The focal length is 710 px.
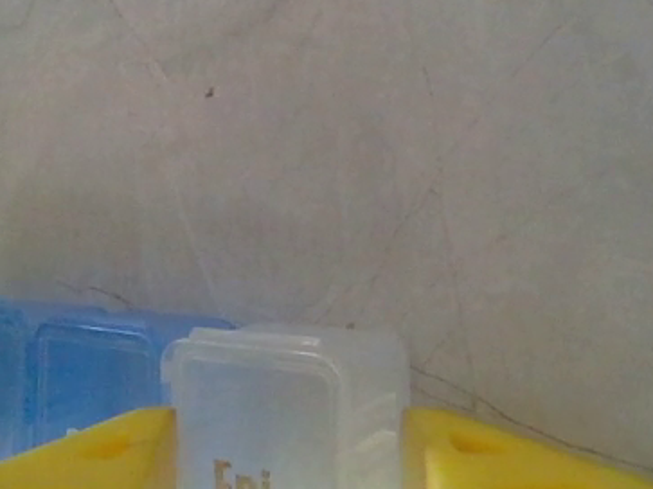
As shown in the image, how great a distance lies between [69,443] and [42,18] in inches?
3.68

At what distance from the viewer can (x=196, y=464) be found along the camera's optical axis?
93mm

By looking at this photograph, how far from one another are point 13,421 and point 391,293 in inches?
2.50

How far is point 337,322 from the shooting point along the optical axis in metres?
0.109

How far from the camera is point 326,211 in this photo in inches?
4.29

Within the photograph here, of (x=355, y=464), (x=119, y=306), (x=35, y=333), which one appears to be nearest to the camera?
(x=355, y=464)

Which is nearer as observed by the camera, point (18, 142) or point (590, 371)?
point (590, 371)

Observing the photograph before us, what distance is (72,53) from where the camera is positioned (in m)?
0.133

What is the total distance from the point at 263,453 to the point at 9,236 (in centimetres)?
8.6

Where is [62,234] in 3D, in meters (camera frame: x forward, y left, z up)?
(0.138, 0.053, 0.002)

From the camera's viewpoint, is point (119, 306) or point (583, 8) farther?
point (119, 306)

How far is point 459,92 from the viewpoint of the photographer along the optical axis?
97 millimetres

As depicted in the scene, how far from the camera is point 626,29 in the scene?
3.42 inches

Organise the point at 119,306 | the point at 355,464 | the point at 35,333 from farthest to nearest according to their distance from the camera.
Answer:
the point at 119,306 → the point at 35,333 → the point at 355,464

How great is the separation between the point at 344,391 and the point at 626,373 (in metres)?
0.035

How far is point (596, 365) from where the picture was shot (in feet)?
0.303

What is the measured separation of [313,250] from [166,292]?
0.031 meters

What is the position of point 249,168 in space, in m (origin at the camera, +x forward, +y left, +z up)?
(0.115, 0.013, 0.013)

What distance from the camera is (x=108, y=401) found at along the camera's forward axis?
0.104m

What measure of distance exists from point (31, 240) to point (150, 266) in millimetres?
33

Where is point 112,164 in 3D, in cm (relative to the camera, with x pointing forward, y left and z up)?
(13.0, 4.0, 1.5)

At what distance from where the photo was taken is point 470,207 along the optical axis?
0.322 ft
